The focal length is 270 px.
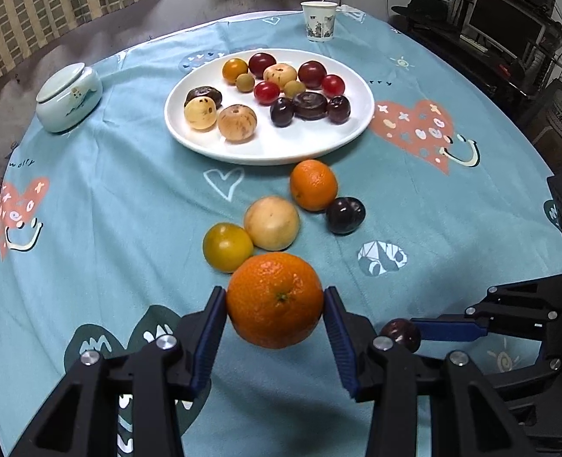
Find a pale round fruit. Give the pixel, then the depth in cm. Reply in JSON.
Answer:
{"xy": [272, 223], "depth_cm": 20.5}

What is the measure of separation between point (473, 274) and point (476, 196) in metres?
0.10

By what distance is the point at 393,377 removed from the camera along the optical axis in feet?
0.20

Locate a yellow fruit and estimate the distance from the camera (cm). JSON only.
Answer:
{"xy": [227, 246], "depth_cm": 19.2}

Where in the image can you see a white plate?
(274, 149)

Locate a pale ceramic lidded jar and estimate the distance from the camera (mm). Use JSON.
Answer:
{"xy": [69, 97], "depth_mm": 281}

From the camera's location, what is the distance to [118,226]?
0.23m

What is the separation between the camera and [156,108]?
32.5cm

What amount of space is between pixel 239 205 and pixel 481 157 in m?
0.33

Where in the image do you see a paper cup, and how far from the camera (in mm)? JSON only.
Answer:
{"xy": [319, 20], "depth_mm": 389}

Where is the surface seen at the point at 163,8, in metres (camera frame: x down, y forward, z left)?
(-0.847, 0.683, 0.445)

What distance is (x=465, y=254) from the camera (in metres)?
0.22

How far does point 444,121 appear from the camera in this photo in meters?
0.31

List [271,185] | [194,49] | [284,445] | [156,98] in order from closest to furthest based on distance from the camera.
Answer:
[284,445]
[271,185]
[156,98]
[194,49]

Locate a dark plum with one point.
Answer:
(401, 335)

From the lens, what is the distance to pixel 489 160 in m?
0.28

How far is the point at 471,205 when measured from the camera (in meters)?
0.25

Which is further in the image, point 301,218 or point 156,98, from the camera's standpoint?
point 156,98

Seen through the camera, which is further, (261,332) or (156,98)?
(156,98)

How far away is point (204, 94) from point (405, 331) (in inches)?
12.58

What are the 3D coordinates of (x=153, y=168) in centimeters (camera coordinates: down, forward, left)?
(-6.5, 26.2, 14.0)

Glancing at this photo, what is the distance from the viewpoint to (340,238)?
0.23 metres

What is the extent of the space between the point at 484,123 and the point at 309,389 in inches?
17.66
